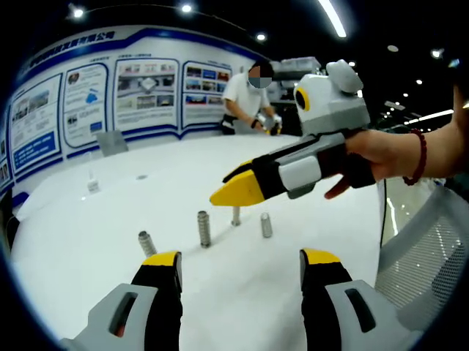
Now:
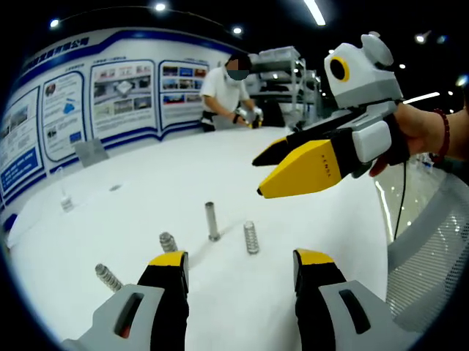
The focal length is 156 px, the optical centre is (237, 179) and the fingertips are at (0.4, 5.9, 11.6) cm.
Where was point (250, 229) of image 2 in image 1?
[265, 219]
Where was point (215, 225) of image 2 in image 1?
[239, 212]
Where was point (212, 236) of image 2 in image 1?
[234, 222]
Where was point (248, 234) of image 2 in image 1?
[264, 223]
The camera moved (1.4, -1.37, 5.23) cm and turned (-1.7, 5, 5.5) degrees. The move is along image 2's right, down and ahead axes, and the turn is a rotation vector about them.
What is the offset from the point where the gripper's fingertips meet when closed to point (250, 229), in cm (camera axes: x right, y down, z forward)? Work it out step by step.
In image 1: (265, 219)
Lens distortion: small
With the camera's turn undone = (265, 219) rotated by (1.7, -5, -5.5) degrees = (254, 211)
Disparity in y = 211 − 229 = -18 px
Pixels from centre = 211 − 179 = 32 px
Depth = (focal length × move down − pixels from centre × move ahead) / disparity = (156 × (-1.37) − 32 × 5.23) / (-18) = (-213.72 − 167.36) / (-18) = -381.08 / (-18) = 21.2 cm
Right of the camera ≈ 1.8 cm
Down from the camera ≈ 7.1 cm
Offset = (right, down, depth) − fingertips = (1.8, 7.1, 21.2) − (0.4, 5.9, 11.6) = (1.4, 1.2, 9.6) cm
Between the fingers? no
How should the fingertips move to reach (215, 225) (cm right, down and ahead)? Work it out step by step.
In image 1: (239, 212)
Lens distortion: too large to triangulate
Depth ≈ 19.5 cm
Right of the camera ≈ -2.9 cm
Down from the camera ≈ 6.1 cm
Offset = (right, down, depth) − fingertips = (-2.9, 6.1, 19.5) − (0.4, 5.9, 11.6) = (-3.3, 0.2, 7.9) cm
Between the fingers? no
